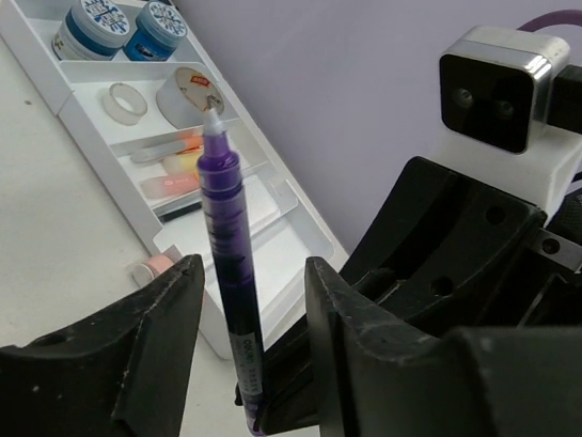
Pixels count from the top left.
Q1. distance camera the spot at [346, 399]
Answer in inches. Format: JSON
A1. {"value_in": 2.9}

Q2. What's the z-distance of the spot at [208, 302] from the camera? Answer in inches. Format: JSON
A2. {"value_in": 16.2}

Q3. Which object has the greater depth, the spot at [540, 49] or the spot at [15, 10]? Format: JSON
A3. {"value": "spot at [15, 10]"}

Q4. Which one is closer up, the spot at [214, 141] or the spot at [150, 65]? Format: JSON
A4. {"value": "spot at [214, 141]"}

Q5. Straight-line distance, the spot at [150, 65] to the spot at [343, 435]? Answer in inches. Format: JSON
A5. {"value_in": 22.0}

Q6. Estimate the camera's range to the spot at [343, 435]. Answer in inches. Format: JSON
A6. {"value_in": 3.0}

